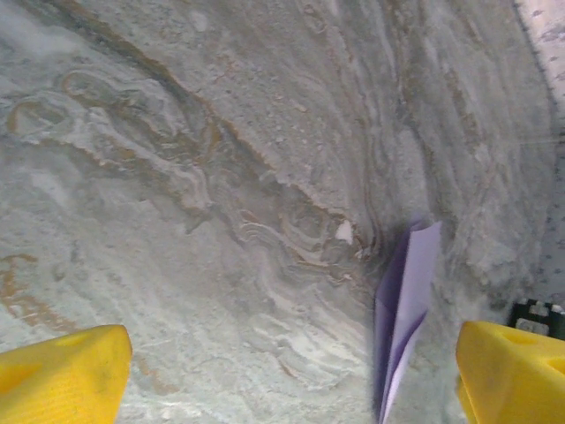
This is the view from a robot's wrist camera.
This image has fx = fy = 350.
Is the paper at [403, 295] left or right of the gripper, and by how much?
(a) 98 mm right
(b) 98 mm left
a
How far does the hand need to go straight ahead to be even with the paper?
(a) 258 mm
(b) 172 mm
b
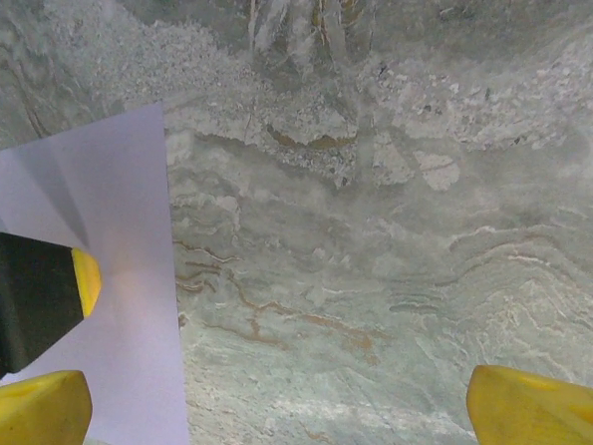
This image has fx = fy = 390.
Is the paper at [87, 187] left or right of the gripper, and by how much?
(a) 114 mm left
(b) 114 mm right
a
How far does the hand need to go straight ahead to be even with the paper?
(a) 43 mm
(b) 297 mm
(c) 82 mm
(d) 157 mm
d
